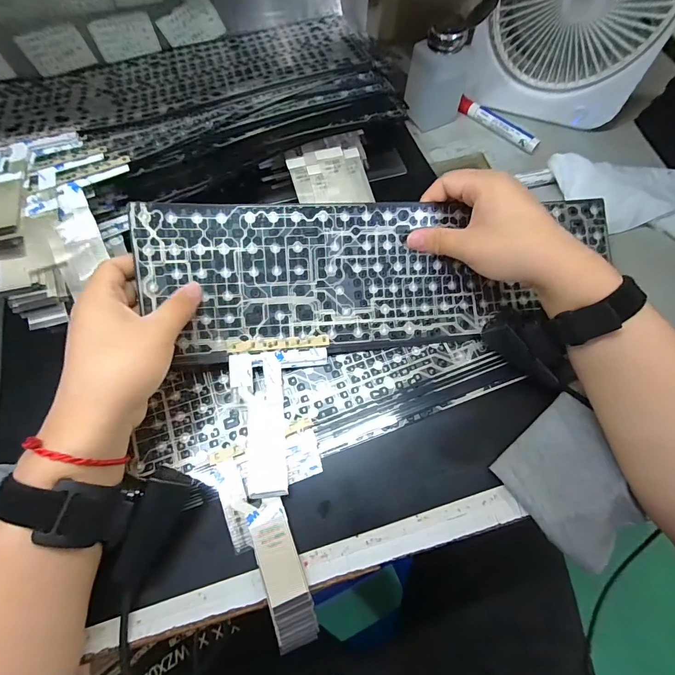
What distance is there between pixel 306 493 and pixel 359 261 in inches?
7.91

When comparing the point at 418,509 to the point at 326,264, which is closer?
the point at 418,509

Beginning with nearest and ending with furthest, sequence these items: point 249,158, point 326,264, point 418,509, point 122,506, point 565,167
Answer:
point 122,506 < point 418,509 < point 326,264 < point 249,158 < point 565,167

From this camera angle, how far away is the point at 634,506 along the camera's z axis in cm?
28.8

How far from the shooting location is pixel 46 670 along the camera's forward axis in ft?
0.714

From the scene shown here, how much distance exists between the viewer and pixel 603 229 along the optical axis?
35.7cm

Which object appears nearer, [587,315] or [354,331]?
[587,315]

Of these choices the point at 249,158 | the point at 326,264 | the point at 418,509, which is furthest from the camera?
the point at 249,158

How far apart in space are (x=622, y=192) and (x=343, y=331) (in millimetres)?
366

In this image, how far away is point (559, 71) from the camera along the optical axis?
0.430 metres

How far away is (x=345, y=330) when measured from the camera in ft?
1.066

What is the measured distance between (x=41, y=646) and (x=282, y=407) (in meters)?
0.201

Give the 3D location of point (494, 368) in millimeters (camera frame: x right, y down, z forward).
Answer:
(143, 28, 333)

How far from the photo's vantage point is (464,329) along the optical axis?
13.40 inches

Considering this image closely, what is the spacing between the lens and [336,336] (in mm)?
323

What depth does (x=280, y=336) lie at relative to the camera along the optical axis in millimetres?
316

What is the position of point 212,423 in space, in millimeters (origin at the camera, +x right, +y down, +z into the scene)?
(-105, 73, 307)

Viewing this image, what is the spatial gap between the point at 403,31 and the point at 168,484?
2.339 ft

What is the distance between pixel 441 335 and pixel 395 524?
16.4 centimetres

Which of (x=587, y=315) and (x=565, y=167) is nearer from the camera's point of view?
(x=587, y=315)

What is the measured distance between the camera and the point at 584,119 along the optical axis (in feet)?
1.485

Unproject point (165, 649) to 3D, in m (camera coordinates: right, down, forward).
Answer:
(-0.213, 0.387, 0.449)

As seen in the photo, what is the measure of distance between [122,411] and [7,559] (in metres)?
0.094
